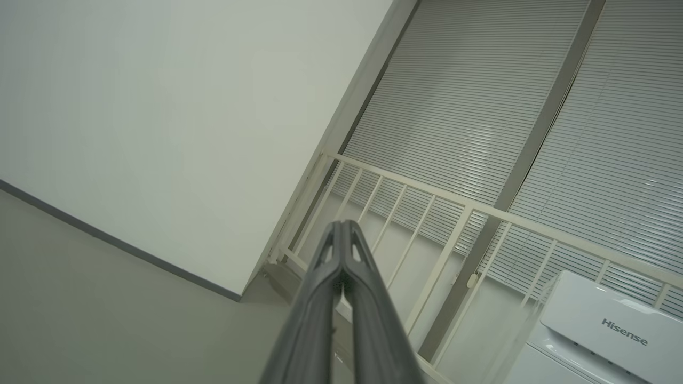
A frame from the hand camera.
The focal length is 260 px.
(1) How much further from the camera does the spot at pixel <449, 117> appear to be than the spot at pixel <591, 114> in feet?
Solution: Approximately 1.6 feet
(2) How much further from the camera does the spot at pixel <231, 293> appear to be than the spot at pixel <130, 180> in feet?
Solution: Approximately 0.8 feet
(3) Range to the spot at pixel <246, 127> in feet?
Solution: Approximately 4.5 feet
(4) Give me the range from the camera to the spot at pixel <159, 36>. [feet]
Solution: Approximately 3.9 feet
(5) If you measured straight from the spot at pixel <88, 91> to the spot at pixel <449, 117> with a ruler, what would you get in feet?
Solution: Approximately 7.0 feet
(6) Depth to the spot at pixel <88, 91>, please. [feet]
Solution: Approximately 3.7 feet
(7) what is distance between the spot at pixel <591, 114> and the spot at pixel <246, 127>
[feet]
Solution: Approximately 6.4 feet
